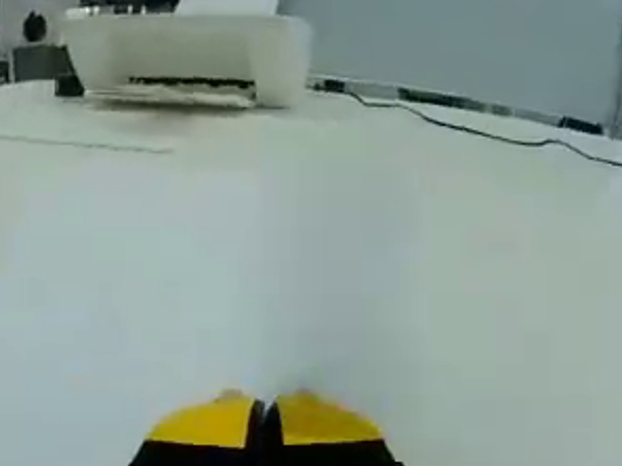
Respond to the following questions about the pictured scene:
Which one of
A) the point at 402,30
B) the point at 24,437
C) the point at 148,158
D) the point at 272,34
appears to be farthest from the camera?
the point at 402,30

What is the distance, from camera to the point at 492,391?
0.15m

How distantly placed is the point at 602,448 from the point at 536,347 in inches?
2.38

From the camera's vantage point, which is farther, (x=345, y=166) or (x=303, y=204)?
(x=345, y=166)

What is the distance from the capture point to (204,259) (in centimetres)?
22.3

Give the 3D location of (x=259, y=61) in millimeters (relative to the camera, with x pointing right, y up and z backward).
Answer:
(-78, 271, -661)

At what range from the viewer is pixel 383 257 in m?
0.24

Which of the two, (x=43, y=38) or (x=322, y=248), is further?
(x=43, y=38)

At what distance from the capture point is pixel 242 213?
0.28 metres

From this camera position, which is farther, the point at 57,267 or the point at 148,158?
the point at 148,158

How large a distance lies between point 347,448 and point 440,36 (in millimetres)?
1008

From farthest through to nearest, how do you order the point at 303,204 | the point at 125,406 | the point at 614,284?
the point at 303,204 → the point at 614,284 → the point at 125,406

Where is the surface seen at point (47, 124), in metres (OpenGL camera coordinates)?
(-0.349, 0.141, -0.500)

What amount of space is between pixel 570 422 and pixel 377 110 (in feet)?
2.28

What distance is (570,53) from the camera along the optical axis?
2.935 feet

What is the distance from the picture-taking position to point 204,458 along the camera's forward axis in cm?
7.8

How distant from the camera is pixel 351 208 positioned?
1.002 feet

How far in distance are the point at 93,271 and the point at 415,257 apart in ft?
0.56

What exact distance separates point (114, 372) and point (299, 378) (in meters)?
0.07

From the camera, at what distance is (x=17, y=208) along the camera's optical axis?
0.26 meters

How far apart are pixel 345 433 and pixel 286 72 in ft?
2.12

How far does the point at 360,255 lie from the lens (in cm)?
24.2

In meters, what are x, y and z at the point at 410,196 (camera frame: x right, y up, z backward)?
(0.079, 0.028, -0.341)
